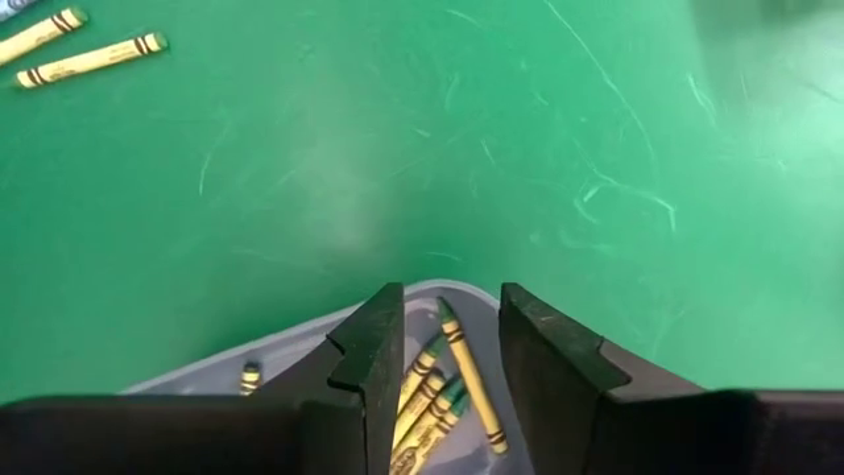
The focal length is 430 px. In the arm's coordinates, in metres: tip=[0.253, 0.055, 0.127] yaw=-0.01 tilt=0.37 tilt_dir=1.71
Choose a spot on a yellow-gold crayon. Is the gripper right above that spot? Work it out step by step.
Yellow-gold crayon: at (496, 440)
Spot straight below the gripper: (451, 270)
Error right in the image ≈ 0.026 m
Error up in the image ≈ -0.094 m
Image right, in the arm's axes = (cos(yaw), sin(yaw)) = (cos(-0.01), sin(-0.01)) = (1.000, -0.010)
Image up, in the arm's axes = (-sin(yaw), cos(yaw)) = (0.010, 1.000)
Move = error right × image right + error up × image up = 0.026 × (1.000, -0.010) + (-0.094) × (0.010, 1.000) = (0.025, -0.094) m
Target = tip + move = (0.253, 0.055) + (0.025, -0.094) = (0.278, -0.039) m
Distance to move = √(0.025² + (-0.094)²) = 0.097 m
Lined up (within 0.02 m)? 0.097 ≥ 0.02, so no
